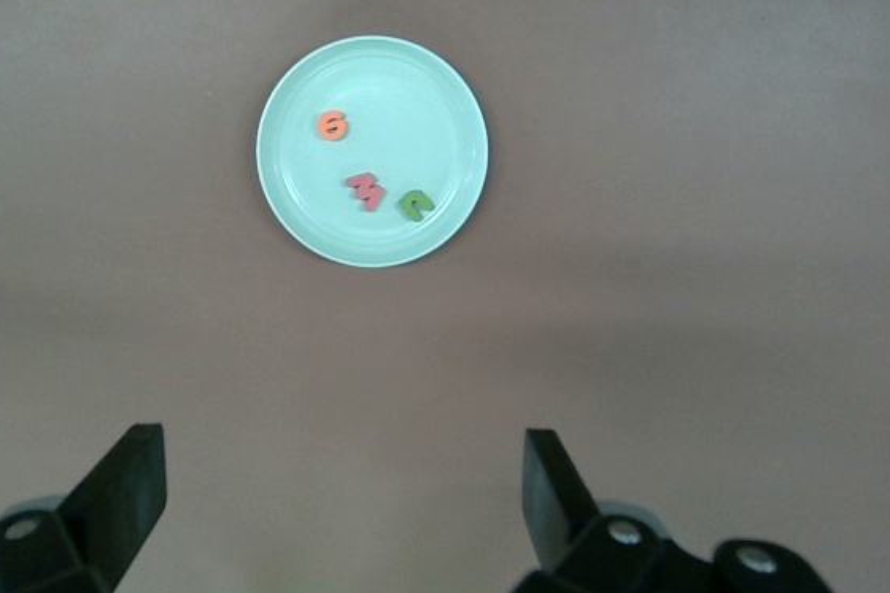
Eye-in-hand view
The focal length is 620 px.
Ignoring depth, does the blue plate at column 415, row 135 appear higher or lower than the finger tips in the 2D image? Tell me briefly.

In the 2D image, the blue plate at column 415, row 135 appears higher than the finger tips.

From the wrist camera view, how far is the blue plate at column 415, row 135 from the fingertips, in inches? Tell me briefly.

Close to 15.9 inches.

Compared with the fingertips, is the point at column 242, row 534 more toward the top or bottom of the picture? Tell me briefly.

The point at column 242, row 534 is closer to the bottom edge than the fingertips.

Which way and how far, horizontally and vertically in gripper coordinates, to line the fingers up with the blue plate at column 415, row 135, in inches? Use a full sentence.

It's 1.5 inches right and 3.5 inches up in the gripper's frame.

